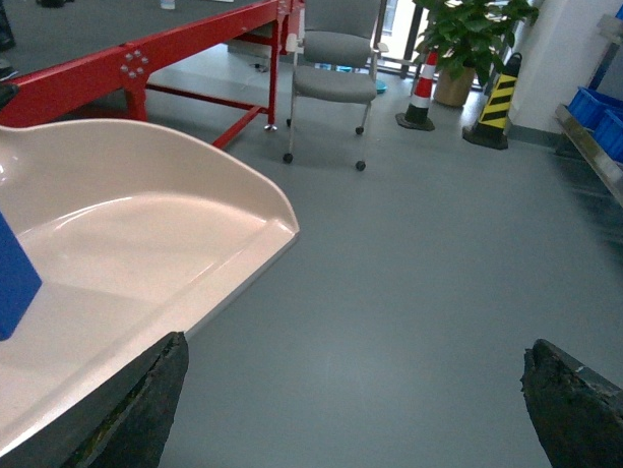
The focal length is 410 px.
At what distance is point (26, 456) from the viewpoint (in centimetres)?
6.0

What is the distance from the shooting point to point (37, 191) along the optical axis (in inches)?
11.04

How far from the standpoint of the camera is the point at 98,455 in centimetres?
6.4

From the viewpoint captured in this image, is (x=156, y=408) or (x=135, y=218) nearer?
(x=156, y=408)

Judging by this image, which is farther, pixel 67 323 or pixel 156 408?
pixel 67 323

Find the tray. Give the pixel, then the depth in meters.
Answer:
[139,228], 0.290 meters

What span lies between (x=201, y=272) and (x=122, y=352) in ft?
0.245

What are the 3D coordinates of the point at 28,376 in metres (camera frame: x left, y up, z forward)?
(0.142, -0.072, 0.204)

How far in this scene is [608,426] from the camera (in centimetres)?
7.2

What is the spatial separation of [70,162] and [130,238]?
2.78 inches

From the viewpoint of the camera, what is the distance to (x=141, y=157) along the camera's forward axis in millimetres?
304

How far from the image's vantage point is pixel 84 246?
27.4cm

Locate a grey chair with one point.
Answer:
(336,46)

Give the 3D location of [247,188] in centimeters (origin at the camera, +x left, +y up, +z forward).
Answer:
(4.6, 3.3, 29.7)

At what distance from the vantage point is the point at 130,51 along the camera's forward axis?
123.1 centimetres

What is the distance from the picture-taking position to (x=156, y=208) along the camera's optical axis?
0.306 metres

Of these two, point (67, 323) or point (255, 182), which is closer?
point (67, 323)

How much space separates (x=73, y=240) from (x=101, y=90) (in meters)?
1.048

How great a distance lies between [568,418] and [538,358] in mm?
15
